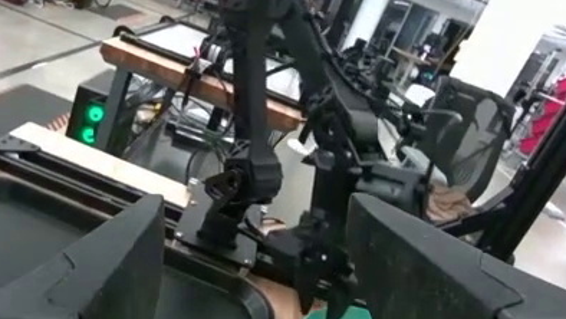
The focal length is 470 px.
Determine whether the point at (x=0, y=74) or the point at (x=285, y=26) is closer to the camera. point at (x=285, y=26)
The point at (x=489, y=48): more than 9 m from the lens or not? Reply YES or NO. NO
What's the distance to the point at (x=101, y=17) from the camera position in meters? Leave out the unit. 5.37
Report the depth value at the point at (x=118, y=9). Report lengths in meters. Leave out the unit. 5.44
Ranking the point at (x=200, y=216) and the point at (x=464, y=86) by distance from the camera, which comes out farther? point at (x=464, y=86)
